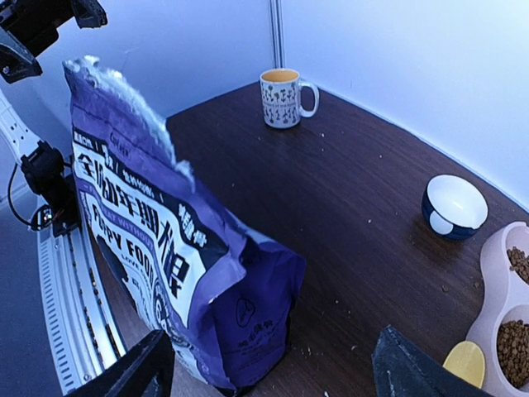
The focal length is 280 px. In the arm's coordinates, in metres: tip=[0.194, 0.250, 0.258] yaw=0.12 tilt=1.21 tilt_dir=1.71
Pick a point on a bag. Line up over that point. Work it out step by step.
Bag: at (204, 279)
Spot straight below the gripper: below the picture
Offset right in the picture ≈ -0.034 m
Offset up in the picture ≈ 0.037 m
Picture right, in the arm's axes = (cos(yaw), sin(yaw)) = (cos(0.12), sin(0.12)) = (0.993, 0.120)
Picture up, in the arm's axes = (-sin(yaw), cos(yaw)) = (-0.120, 0.993)
Move = offset right * picture right + offset up * picture up = -0.034 * (0.993, 0.120) + 0.037 * (-0.120, 0.993) = (-0.038, 0.033) m
Target = tip + move = (0.194, 0.250) + (-0.038, 0.033) = (0.156, 0.283) m
Length of the move = sqrt((-0.038)^2 + 0.033^2) = 0.050 m
Lined up before the move (within 0.02 m)? 0.050 >= 0.02, so no
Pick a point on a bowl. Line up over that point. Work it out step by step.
Bowl: at (455, 206)
Spot straight below the gripper: below the picture
Offset right in the picture ≈ 0.301 m
Offset up in the picture ≈ 0.249 m
Picture right, in the arm's axes = (cos(yaw), sin(yaw)) = (cos(0.12), sin(0.12)) = (0.993, 0.120)
Picture up, in the arm's axes = (-sin(yaw), cos(yaw)) = (-0.120, 0.993)
Move = offset right * picture right + offset up * picture up = 0.301 * (0.993, 0.120) + 0.249 * (-0.120, 0.993) = (0.269, 0.283) m
Target = tip + move = (0.194, 0.250) + (0.269, 0.283) = (0.463, 0.533) m
Length of the move = sqrt(0.269^2 + 0.283^2) = 0.390 m
Lined up before the move (within 0.02 m)? 0.390 >= 0.02, so no
